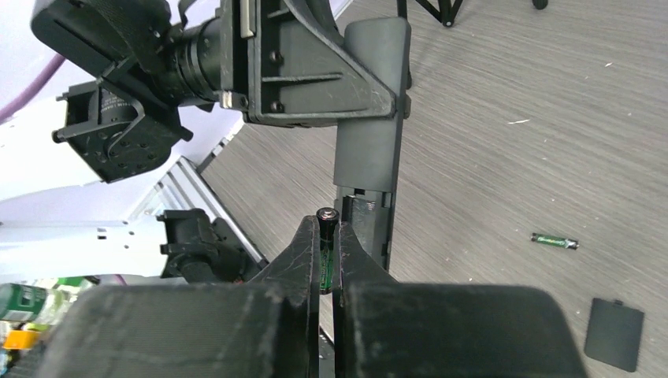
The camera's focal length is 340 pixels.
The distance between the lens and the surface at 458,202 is forty-three centimetres.
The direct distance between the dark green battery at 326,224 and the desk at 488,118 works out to forty centimetres.
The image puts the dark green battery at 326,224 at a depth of fourteen centimetres.
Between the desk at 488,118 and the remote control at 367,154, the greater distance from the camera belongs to the desk.
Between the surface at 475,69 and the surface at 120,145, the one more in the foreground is the surface at 120,145.
